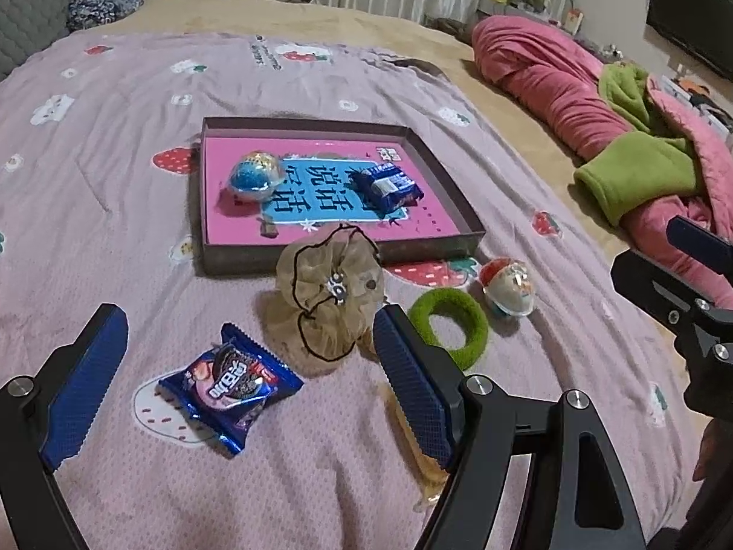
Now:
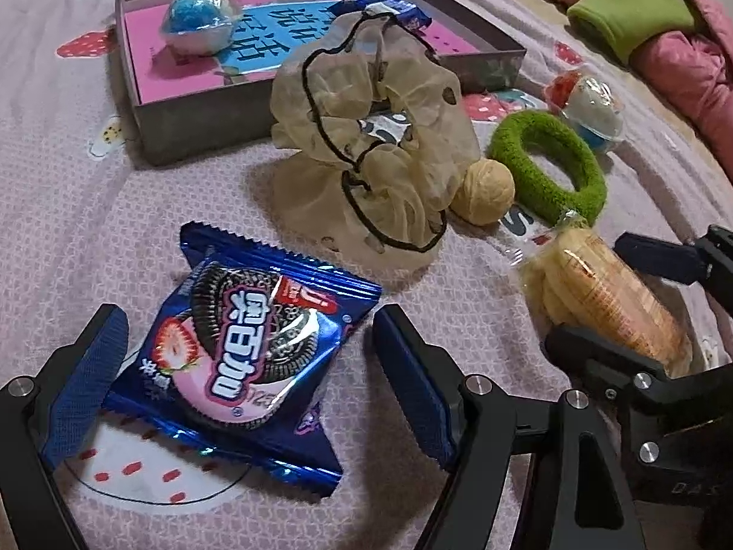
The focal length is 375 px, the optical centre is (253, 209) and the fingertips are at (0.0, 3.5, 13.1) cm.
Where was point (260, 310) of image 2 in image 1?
[242, 371]
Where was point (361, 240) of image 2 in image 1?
[300, 348]
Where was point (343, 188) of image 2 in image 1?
[298, 321]
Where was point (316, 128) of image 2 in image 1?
[292, 290]
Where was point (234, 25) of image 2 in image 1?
[278, 182]
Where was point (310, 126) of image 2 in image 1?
[290, 287]
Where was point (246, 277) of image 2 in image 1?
[242, 355]
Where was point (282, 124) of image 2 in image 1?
[278, 279]
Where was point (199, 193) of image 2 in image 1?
[228, 300]
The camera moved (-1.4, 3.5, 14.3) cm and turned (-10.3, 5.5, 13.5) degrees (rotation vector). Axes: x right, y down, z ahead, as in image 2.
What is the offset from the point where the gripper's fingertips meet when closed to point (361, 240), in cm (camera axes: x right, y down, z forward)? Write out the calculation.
In image 1: (300, 348)
Lens distortion: small
With the camera's turn undone = (300, 348) rotated by (10.3, -5.5, -13.5) degrees = (284, 265)
Parallax in x = 284 - 361 = -77 px
Pixels from centre = 284 - 253 = 31 px
Depth = (focal length * move right - pixels from centre * move ahead) / parallax = (375 * (-1.4) - 31 * 14.3) / (-77) = (-525 - 443.3) / (-77) = -968.3 / (-77) = 12.6 cm
Right of the camera = (x - centre x) * depth / focal length = (361 - 253) * 12.6 / 375 = 3.6 cm
Down from the camera = (y - centre y) * depth / focal length = (240 - 209) * 12.6 / 375 = 1.0 cm
From the fingertips = (right, down, depth) - fingertips = (3.6, 1.0, 12.6) - (0.0, 3.5, 13.1) = (3.6, -2.5, -0.5) cm
Between the fingers? no
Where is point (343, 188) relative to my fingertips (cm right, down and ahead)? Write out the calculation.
In image 1: (298, 321)
Lens distortion: small
With the camera's turn undone = (298, 321) rotated by (10.3, -5.5, -13.5) degrees = (277, 242)
Parallax in x = 277 - 343 = -66 px
Pixels from centre = 277 - 253 = 24 px
Depth = (focal length * move right - pixels from centre * move ahead) / parallax = (375 * (-1.4) - 24 * 14.3) / (-66) = (-525 - 343.2) / (-66) = -868.2 / (-66) = 13.2 cm
Right of the camera = (x - centre x) * depth / focal length = (343 - 253) * 13.2 / 375 = 3.2 cm
Down from the camera = (y - centre y) * depth / focal length = (188 - 209) * 13.2 / 375 = -0.7 cm
From the fingertips = (right, down, depth) - fingertips = (3.2, -0.7, 13.2) - (0.0, 3.5, 13.1) = (3.2, -4.2, 0.1) cm
Between the fingers? no
